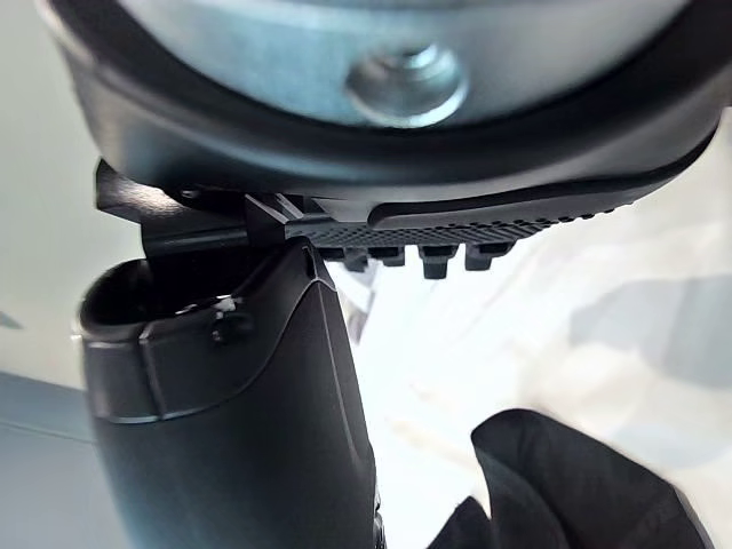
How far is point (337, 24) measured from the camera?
0.039m

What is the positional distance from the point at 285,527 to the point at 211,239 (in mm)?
52

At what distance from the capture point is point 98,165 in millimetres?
64

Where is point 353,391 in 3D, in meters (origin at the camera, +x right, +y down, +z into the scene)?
(-0.005, 0.027, 0.084)

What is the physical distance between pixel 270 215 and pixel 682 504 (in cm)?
17.7

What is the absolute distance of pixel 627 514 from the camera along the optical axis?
0.136m

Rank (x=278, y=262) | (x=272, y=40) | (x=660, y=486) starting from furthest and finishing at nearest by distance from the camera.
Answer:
(x=660, y=486)
(x=278, y=262)
(x=272, y=40)

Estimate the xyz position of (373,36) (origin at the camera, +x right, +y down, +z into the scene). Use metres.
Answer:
(0.000, -0.028, 0.040)

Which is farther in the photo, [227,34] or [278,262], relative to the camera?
[278,262]

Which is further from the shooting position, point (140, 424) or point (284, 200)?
point (284, 200)

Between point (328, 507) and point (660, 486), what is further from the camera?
point (660, 486)

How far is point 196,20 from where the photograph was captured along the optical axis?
40 millimetres

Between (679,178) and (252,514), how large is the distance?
0.685 ft

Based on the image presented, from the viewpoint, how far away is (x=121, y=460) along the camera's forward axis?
1.97 inches

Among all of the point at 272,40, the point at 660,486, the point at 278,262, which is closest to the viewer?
the point at 272,40

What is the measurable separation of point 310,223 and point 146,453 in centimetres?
5.3

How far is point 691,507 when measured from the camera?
0.123 m

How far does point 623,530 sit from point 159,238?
0.191m

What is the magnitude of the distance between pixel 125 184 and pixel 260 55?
0.127 feet

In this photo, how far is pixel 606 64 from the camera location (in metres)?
0.045

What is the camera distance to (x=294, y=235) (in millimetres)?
81

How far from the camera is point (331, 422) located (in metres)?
0.068

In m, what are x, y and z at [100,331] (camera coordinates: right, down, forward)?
(-0.038, 0.007, 0.047)
